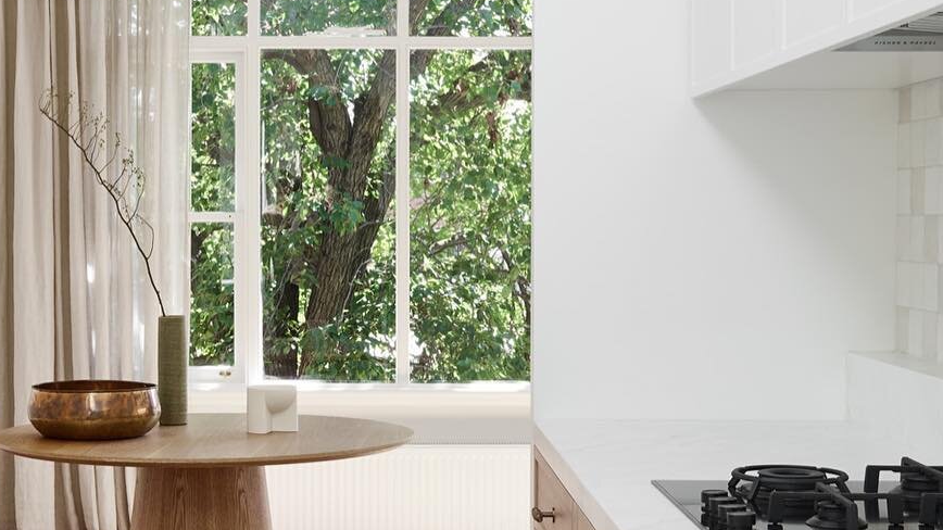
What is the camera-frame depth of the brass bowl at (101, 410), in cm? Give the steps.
Edge pixels: (28, 410), (159, 410)
True size across the line of sight ≈ 36.1 cm
Apparent size = 159 - 28 = 131 px
Focal length ≈ 1540 px
Depth = focal length × true size / apparent size = 1540 × 36.1 / 131 = 424.4 cm
